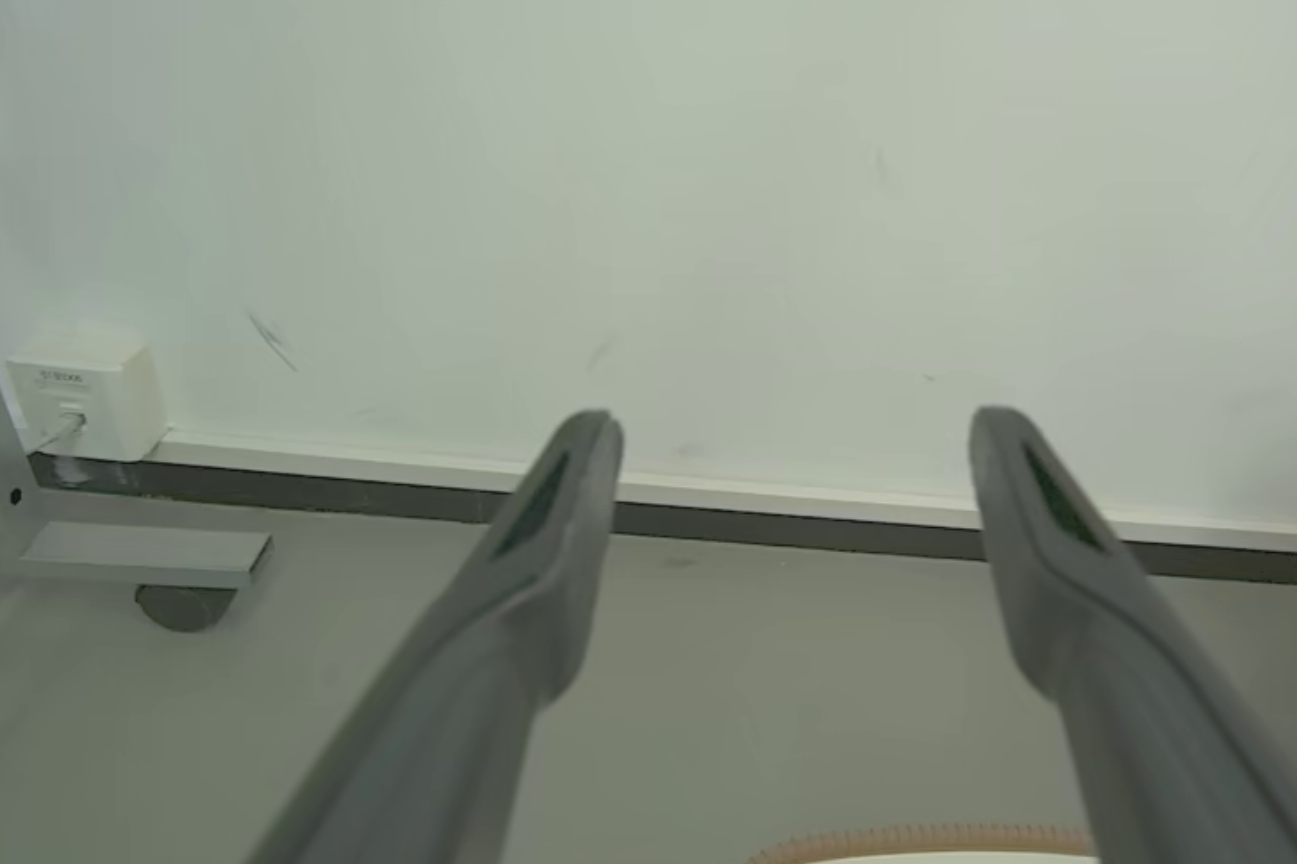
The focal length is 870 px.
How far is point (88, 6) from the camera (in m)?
0.57
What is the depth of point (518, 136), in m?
0.63
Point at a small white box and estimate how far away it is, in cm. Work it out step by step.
Location: (86, 366)
Edge pixels: (75, 330), (100, 458)
Size in the image = √((100 - 75)² + (458 - 330)²) = 130 px
Physical size ≈ 10.6 cm
Distance from the camera = focal length × physical size / size in the image = 870 × 10.6 / 130 = 70.9 cm
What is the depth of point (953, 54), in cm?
60.5
